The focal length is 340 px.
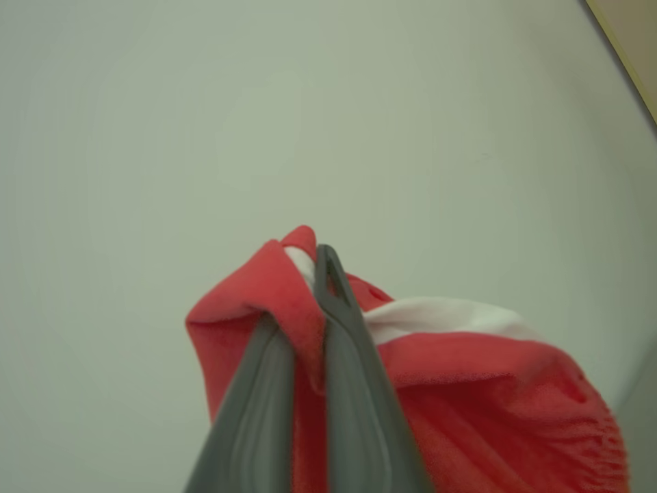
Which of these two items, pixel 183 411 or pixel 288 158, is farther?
pixel 288 158

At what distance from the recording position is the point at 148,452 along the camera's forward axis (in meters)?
0.289

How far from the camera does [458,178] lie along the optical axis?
1.924ft

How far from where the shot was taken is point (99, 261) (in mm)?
322

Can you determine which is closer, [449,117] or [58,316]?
[58,316]

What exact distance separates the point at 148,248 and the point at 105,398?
0.494 feet

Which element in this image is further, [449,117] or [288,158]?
[449,117]

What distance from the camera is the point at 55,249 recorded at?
0.306 metres

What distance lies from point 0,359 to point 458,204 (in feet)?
1.989

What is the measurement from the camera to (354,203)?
1.664 ft

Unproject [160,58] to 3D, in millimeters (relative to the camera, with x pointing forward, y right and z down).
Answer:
(395, -207, -233)

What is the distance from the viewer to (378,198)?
1.705 feet

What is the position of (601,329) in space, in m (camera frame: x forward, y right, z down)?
(0.662, 0.504, 0.154)

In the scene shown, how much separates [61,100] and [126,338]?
0.878 feet

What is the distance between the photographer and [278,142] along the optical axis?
466 millimetres

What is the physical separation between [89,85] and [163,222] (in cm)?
17.7

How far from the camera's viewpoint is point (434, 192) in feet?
1.838
